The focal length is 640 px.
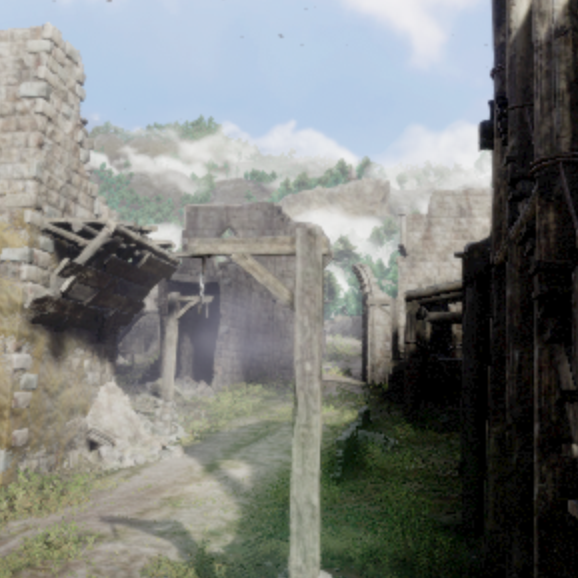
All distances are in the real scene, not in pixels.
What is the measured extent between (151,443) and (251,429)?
4993mm

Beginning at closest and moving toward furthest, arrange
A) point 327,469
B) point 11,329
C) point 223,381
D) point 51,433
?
point 11,329
point 51,433
point 327,469
point 223,381

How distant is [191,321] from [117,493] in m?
23.4

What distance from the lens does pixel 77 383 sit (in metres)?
17.5

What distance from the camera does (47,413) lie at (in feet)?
52.0

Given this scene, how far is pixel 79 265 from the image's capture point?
48.7 feet

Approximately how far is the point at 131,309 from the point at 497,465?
40.2 ft

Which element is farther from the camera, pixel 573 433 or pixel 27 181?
pixel 27 181

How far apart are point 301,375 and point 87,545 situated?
20.5ft

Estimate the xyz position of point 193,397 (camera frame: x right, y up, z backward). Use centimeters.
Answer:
(-464, -497, -3038)

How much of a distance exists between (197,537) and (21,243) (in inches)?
308

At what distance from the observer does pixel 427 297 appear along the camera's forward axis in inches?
999

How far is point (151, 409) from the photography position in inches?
1070

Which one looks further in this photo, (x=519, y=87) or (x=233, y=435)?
(x=233, y=435)

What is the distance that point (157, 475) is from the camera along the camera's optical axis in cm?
1567

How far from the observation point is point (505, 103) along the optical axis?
10411 millimetres

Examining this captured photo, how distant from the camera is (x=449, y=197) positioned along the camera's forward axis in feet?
122

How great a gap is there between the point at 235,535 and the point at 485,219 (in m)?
28.8

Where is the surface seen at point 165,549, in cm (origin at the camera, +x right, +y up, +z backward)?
(-209, -423, -1079)

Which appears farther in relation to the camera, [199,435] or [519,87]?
[199,435]

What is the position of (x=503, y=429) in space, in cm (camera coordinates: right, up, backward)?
(324, -210, -1054)

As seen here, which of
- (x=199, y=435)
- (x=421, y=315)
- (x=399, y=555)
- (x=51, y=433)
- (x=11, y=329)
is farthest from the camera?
(x=421, y=315)

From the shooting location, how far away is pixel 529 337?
8346 mm
